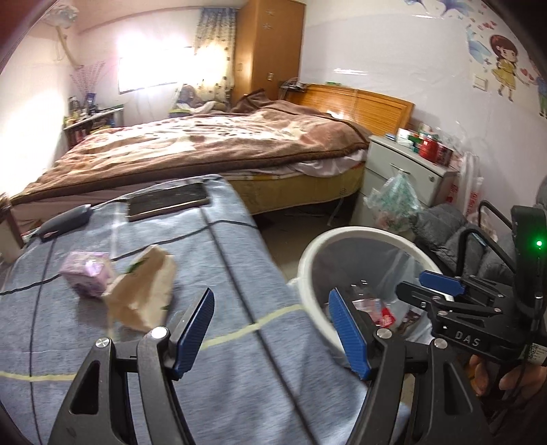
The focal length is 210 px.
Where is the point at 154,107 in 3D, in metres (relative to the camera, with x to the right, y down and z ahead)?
(-1.467, -1.626, 2.003)

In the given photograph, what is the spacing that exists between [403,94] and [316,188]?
97.8 cm

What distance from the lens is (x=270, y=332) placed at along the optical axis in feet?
0.608

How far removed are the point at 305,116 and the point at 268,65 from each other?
40.50 inches

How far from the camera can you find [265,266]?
0.823ft

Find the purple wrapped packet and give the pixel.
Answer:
(90, 274)

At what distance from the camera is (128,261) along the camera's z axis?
0.236 meters

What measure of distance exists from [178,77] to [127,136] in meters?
1.524

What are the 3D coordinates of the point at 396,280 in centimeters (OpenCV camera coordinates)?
(22.7, 8.0, 32.5)

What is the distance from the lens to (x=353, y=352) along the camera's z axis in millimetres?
75

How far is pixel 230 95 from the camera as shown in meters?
2.270

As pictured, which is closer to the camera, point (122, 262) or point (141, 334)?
point (141, 334)

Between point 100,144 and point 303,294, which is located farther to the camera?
point 100,144

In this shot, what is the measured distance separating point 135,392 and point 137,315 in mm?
78

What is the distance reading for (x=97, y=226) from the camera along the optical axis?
0.282 m

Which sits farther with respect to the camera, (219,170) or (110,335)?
(219,170)

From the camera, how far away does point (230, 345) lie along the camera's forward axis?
17.4 centimetres

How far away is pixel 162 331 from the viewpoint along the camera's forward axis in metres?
0.073
